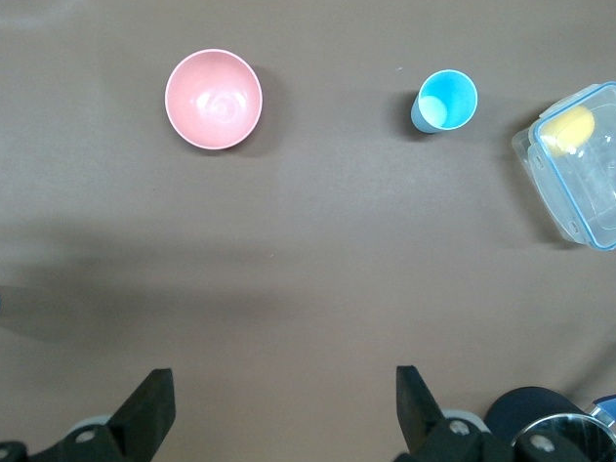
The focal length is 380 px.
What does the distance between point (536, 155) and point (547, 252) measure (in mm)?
160

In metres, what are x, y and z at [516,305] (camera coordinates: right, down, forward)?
(0.326, 0.116, 0.580)

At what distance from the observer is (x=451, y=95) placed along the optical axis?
1.733 ft

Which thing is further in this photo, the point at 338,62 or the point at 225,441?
the point at 225,441

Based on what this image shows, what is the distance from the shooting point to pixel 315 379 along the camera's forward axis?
0.599 meters

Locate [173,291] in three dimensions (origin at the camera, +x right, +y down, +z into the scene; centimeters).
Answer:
(-21.1, 9.5, 59.4)

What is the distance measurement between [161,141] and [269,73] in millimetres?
193

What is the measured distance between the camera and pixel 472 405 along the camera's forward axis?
59.6 cm

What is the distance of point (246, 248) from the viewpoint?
58.4 centimetres

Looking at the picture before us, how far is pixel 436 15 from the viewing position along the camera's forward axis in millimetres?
548

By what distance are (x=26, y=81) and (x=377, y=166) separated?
0.545 metres

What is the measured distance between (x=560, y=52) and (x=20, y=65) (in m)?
0.804

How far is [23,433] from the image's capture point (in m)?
0.620

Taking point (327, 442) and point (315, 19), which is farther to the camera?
point (327, 442)

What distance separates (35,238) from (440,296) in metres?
0.641

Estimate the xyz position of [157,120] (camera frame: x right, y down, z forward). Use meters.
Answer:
(-0.227, -0.167, 0.572)

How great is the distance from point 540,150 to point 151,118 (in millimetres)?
554

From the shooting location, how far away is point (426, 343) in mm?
589

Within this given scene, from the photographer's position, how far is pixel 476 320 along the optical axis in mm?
584

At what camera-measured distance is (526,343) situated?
58.5cm
